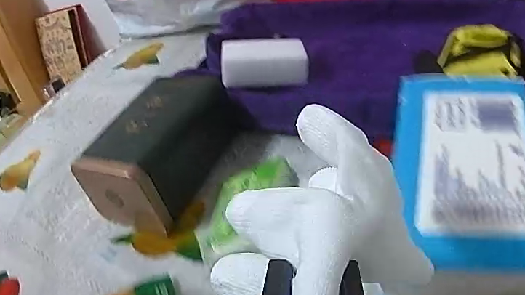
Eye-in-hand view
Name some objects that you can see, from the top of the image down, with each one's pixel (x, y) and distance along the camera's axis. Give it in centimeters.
yellow and black object: [490, 50], 36.7 cm
white small box: [249, 63], 41.3 cm
dark green box: [142, 171], 28.8 cm
green packet: [218, 239], 26.8 cm

